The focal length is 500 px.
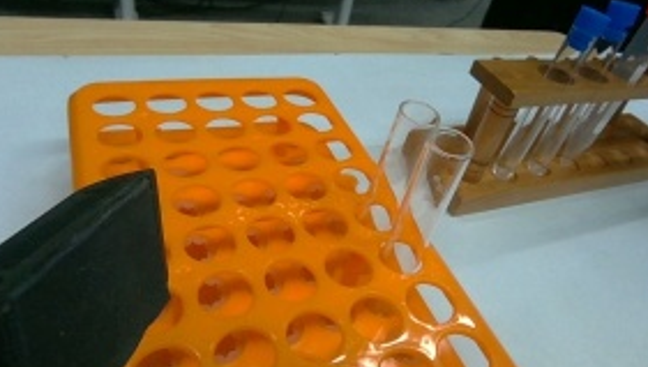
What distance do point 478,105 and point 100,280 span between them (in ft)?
0.927

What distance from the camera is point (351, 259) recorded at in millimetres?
191

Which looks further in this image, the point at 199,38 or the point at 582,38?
the point at 199,38

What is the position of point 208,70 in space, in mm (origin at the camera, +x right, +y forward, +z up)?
(-82, 363, 81)

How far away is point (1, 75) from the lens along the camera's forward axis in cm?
31.2

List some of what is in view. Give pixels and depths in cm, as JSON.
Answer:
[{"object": "wooden rack", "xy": [591, 137], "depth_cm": 31.6}, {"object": "orange rack", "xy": [254, 275], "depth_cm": 17.4}]

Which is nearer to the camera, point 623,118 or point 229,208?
point 229,208

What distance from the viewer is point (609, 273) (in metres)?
0.280

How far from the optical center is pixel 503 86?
24.5 cm

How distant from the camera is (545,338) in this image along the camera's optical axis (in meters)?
0.237

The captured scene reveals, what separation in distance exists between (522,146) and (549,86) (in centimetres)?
5.1

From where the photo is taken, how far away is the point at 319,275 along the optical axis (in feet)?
0.585

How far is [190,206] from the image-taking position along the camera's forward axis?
0.654 feet

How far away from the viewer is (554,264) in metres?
0.278

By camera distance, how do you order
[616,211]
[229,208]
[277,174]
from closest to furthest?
1. [229,208]
2. [277,174]
3. [616,211]

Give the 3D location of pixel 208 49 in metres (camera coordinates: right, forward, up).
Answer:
(-0.096, 0.425, 0.112)

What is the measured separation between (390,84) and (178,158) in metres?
0.229

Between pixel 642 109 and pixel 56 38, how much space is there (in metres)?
0.523
